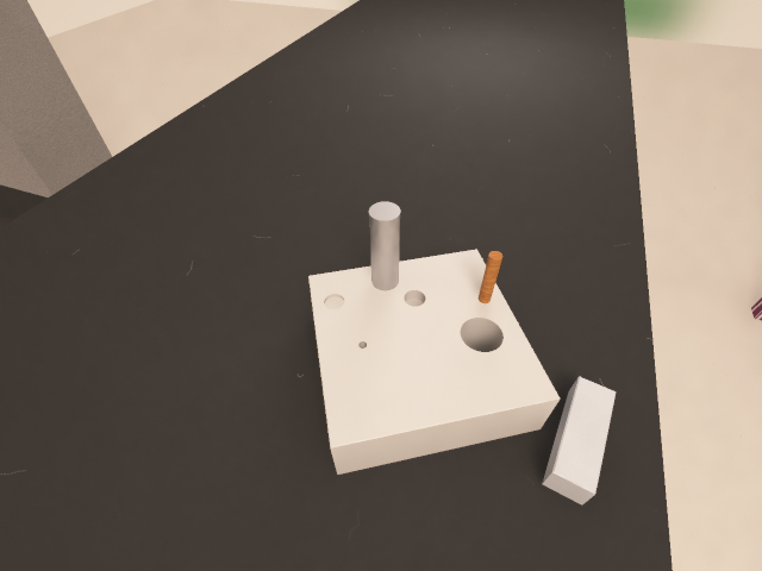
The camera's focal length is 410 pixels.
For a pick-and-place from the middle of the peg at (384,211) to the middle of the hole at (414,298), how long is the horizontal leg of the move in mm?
27
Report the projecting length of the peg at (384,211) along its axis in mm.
63
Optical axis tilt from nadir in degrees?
43
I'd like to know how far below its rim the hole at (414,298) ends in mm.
9
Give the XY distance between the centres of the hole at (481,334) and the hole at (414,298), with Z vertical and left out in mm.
52
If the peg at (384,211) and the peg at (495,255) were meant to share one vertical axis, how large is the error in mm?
72
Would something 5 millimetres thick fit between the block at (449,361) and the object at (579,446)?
yes
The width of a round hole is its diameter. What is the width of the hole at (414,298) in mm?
15
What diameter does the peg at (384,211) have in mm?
20
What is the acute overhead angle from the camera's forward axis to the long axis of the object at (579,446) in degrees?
31
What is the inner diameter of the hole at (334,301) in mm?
14
